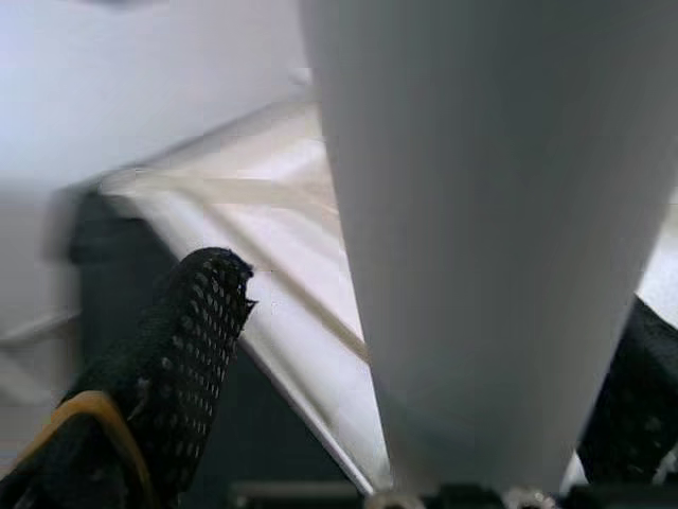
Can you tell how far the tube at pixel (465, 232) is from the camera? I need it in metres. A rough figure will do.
approximately 0.05 metres
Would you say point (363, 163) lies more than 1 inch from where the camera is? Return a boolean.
true
